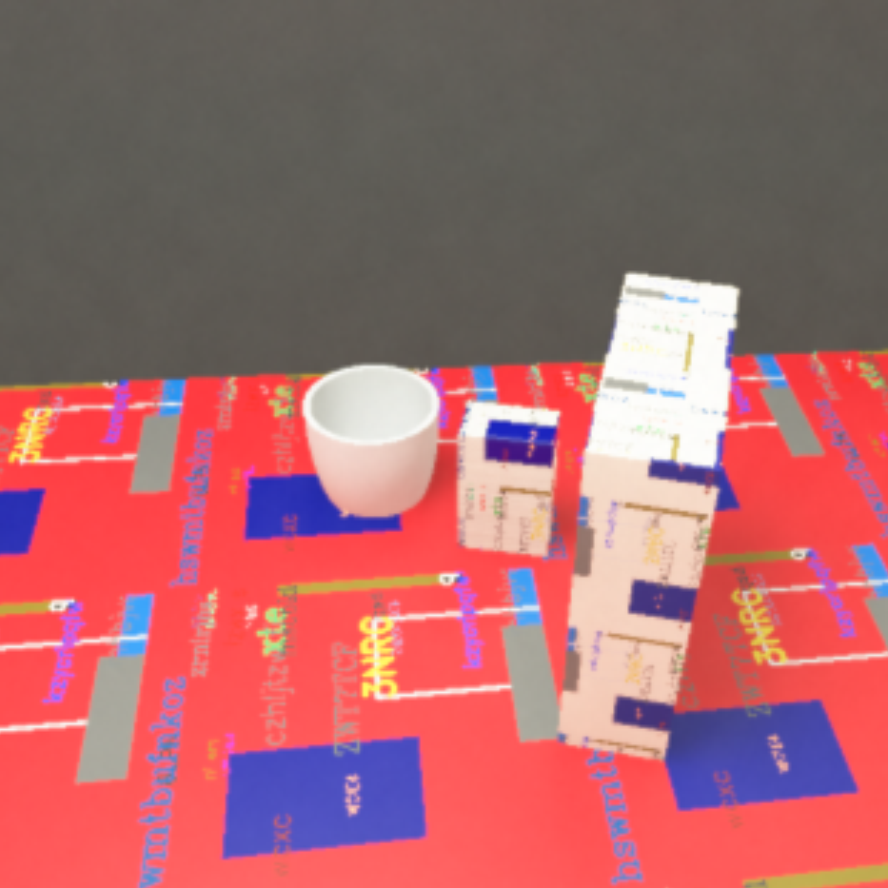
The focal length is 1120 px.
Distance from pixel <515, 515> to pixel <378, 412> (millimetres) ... 98 mm
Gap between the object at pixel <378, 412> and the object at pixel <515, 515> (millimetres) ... 18 mm
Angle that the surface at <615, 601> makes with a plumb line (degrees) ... 0 degrees
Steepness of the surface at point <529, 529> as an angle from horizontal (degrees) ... 90 degrees
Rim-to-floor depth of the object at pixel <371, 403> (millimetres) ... 39 mm
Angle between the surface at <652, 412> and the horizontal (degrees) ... 0 degrees
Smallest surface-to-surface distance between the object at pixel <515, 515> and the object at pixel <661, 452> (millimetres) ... 22 mm
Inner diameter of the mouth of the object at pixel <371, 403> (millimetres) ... 55 mm
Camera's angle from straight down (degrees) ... 52 degrees
